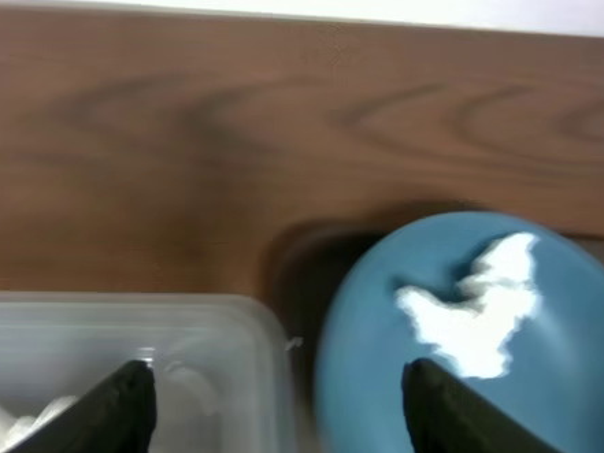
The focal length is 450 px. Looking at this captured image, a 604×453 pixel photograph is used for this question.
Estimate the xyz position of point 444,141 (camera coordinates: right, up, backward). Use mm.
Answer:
(111, 66, -354)

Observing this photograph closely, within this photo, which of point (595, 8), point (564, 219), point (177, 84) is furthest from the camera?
point (595, 8)

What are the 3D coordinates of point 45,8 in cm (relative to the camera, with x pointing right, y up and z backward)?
(-19.2, 16.3, -31.9)

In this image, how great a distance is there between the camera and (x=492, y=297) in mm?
266

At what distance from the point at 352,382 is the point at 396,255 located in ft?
0.258

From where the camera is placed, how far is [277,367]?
0.843ft

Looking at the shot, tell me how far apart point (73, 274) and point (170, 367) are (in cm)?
7.9

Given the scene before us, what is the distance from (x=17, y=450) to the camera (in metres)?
0.056

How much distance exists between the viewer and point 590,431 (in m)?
0.261

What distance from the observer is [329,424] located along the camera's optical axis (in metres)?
0.233

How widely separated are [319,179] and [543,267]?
0.493 ft

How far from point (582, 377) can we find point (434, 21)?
0.304m

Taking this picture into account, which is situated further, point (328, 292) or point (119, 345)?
point (328, 292)

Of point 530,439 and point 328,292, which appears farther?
point 328,292

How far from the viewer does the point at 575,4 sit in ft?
1.321

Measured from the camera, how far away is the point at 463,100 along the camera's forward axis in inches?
14.78

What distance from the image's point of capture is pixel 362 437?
9.84 inches

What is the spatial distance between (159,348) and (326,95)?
22.1cm

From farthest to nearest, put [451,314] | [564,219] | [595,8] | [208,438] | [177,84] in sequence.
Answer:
[595,8] > [564,219] > [177,84] > [451,314] > [208,438]

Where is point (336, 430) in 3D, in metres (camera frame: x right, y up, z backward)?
(0.018, -0.110, -0.241)

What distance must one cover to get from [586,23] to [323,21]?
253 millimetres

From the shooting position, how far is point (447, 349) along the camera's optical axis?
26.8cm

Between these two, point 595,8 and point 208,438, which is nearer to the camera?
point 208,438
